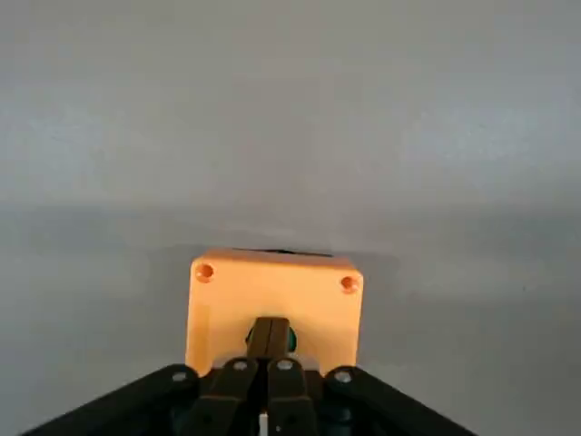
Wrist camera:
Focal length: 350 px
- How far away from the viewer does pixel x=47, y=320 sit? (in cm) Tell me briefly.
- That's 23.3 centimeters.
- Camera distance of pixel x=228, y=22? (in cm) Tell me briefly.
- I'd say 21.5 centimeters.
- Would you say pixel x=260, y=215 or pixel x=81, y=422 is farther from the camera? Tell me briefly.
- I'd go with pixel x=260, y=215.
- Determine the distance from pixel x=409, y=181 to pixel x=47, y=320. (in cm) Tell me briefly.
- It comes to 25.6 centimeters.
- please estimate depth for pixel x=146, y=51
(in cm) Tell me briefly.
- About 21.7 centimeters.
